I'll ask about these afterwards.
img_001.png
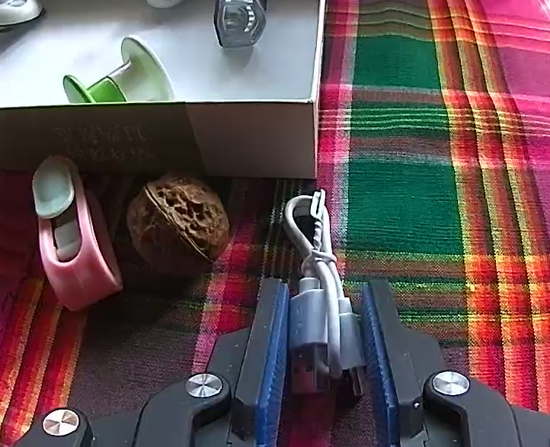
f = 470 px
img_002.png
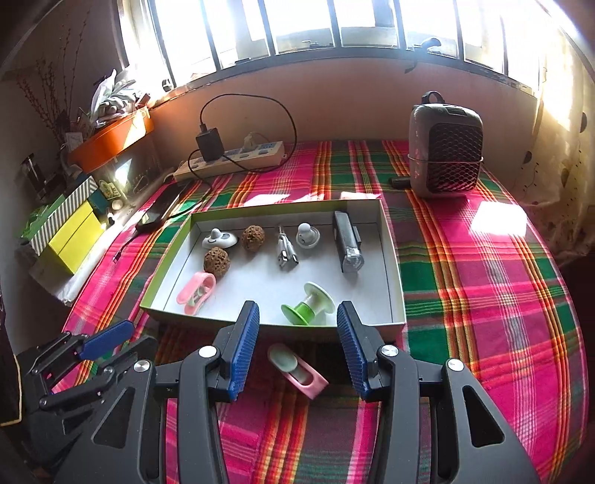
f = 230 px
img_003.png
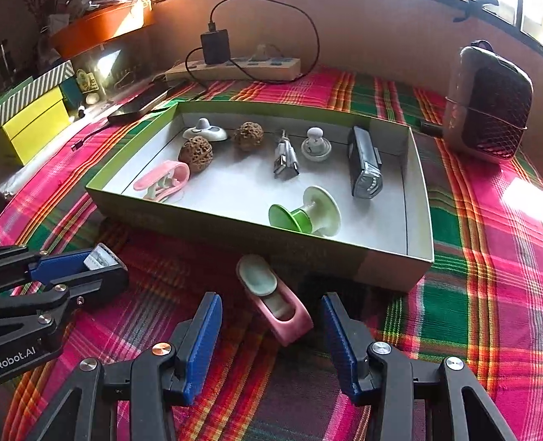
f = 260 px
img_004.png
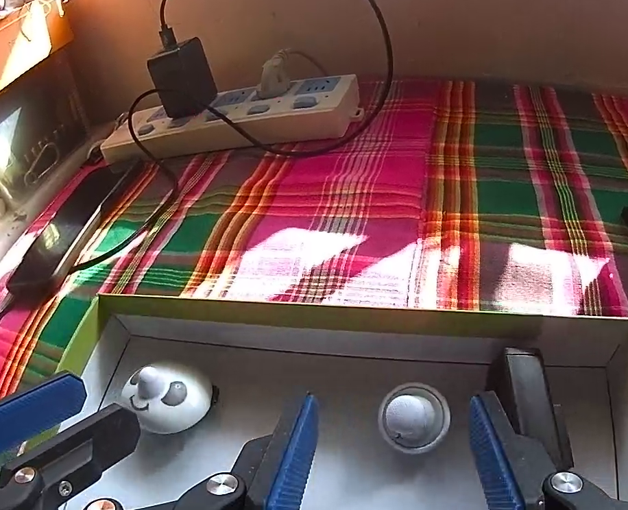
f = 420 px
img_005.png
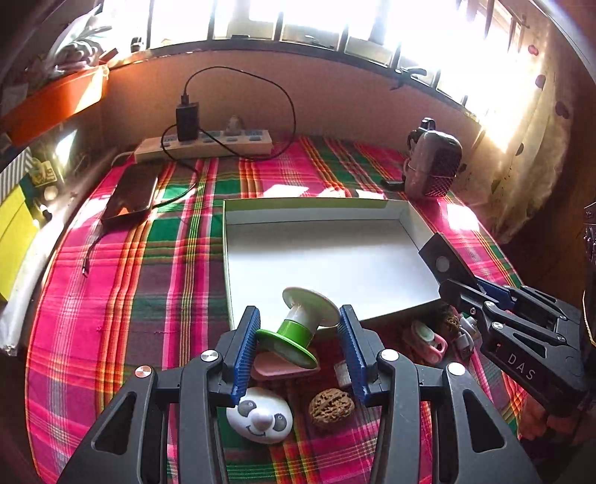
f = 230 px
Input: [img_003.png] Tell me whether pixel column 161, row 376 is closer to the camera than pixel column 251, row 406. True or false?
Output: true
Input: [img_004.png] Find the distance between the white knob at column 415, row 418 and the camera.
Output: That's 0.121m.
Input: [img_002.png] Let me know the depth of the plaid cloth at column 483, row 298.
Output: Depth: 0.166m.
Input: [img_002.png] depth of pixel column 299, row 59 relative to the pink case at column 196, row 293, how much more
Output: About 0.142m further away.
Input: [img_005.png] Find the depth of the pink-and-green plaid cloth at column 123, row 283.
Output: 0.178m.
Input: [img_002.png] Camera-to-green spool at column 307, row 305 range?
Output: About 0.174m.
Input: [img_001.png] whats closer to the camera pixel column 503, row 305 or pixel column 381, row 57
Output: Pixel column 503, row 305, I think.
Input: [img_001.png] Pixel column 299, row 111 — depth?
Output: It's about 0.130m away.
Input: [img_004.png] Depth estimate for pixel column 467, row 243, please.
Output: 0.207m.
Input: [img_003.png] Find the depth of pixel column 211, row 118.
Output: Estimated at 0.257m.
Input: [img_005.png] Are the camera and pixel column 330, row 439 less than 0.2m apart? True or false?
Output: true
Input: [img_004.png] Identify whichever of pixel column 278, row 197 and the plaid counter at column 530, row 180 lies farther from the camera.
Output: It's pixel column 278, row 197.
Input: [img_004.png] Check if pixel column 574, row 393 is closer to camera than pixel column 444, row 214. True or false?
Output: true
